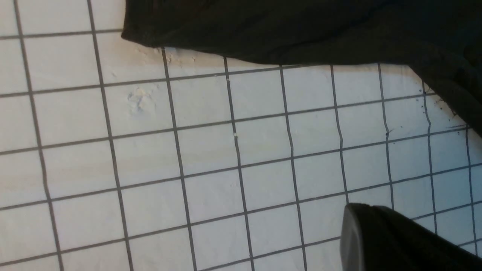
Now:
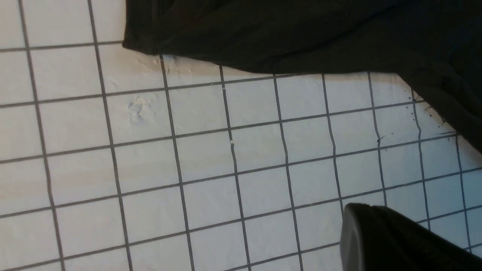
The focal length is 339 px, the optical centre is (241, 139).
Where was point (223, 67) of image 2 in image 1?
[228, 58]
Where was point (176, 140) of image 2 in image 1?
[177, 132]
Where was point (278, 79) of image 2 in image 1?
[284, 71]
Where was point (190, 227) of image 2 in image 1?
[192, 221]
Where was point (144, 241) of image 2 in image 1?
[144, 234]
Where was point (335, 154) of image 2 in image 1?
[342, 147]
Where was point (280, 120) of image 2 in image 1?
[286, 113]
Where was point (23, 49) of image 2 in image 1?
[16, 37]
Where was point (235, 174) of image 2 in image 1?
[238, 168]
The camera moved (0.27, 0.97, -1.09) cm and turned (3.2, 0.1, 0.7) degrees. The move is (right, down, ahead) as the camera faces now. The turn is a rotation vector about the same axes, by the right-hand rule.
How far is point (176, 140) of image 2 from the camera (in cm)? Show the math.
Match in image 1: (177, 132)
Lens distortion: small
Without the rotation = (177, 132) rotated by (-3.2, -0.1, -0.7) degrees = (176, 152)
Shift in y = 152 − 140 = 12 px
Pixels from centre = 152 − 139 = 13 px
Depth = (focal length × move down − pixels from centre × move ahead) ÷ shift = (339 × 0.97 − 13 × (-1.09)) ÷ 12 = (328.83 − (-14.17)) ÷ 12 = 343 ÷ 12 = 28.6 cm
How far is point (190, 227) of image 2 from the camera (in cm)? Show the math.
Match in image 1: (192, 221)
Lens distortion: small
Without the rotation = (192, 221) rotated by (-3.2, -0.1, -0.7) degrees = (192, 242)
Shift in y = 242 − 227 = 15 px
Pixels from centre = 242 − 139 = 103 px
Depth = (focal length × move down − pixels from centre × move ahead) ÷ shift = (339 × 0.97 − 103 × (-1.09)) ÷ 15 = (328.83 − (-112.27)) ÷ 15 = 441.1 ÷ 15 = 29.4 cm
